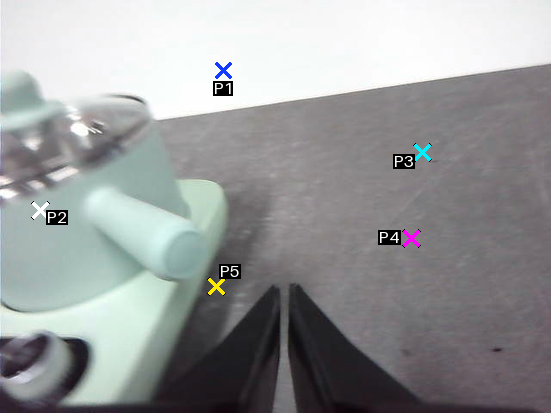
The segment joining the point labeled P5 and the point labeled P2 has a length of 14.9 cm.
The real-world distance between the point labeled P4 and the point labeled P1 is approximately 51.6 cm.
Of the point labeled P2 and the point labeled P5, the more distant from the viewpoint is the point labeled P5.
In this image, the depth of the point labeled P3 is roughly 45.0 cm.
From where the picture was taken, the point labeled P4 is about 32.8 cm away.
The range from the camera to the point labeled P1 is 70.8 cm.
